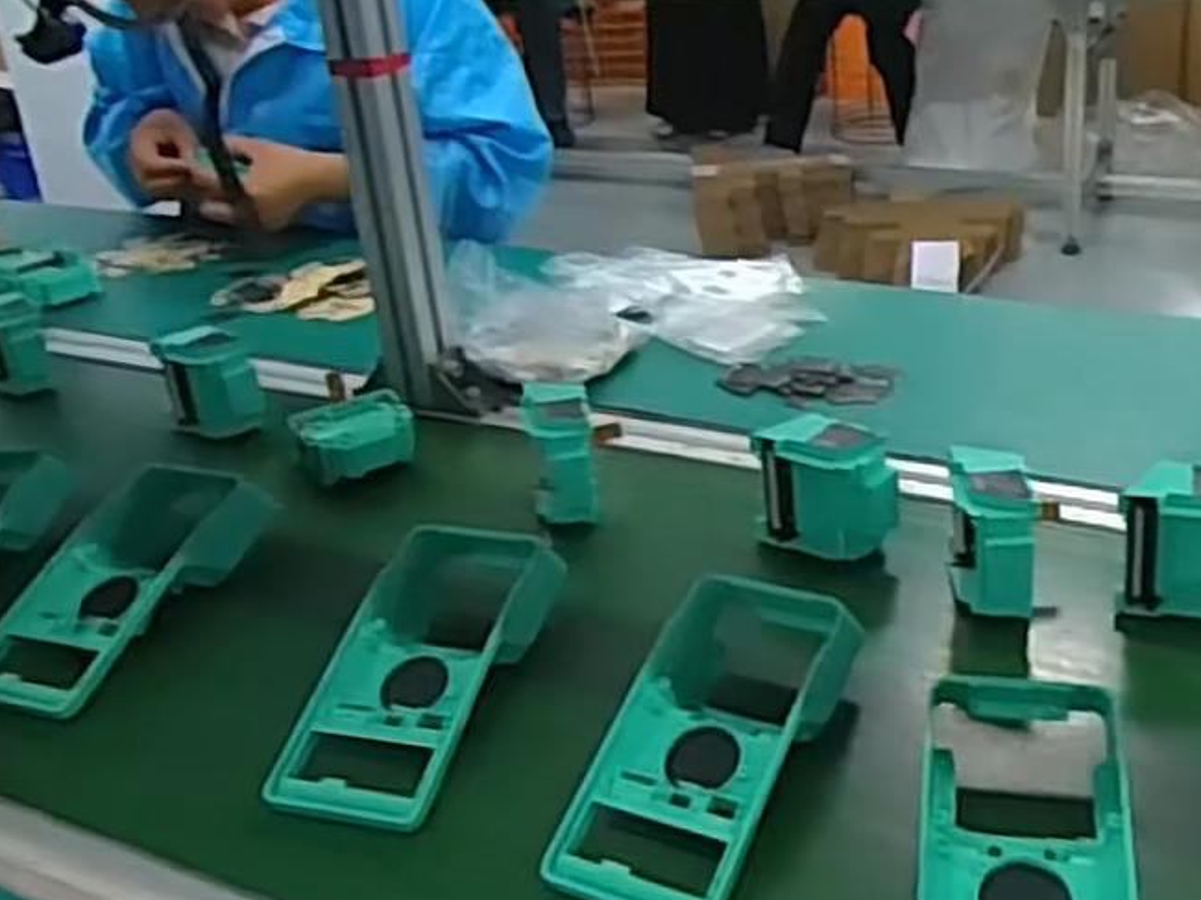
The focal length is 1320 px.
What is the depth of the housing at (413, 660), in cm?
67.8
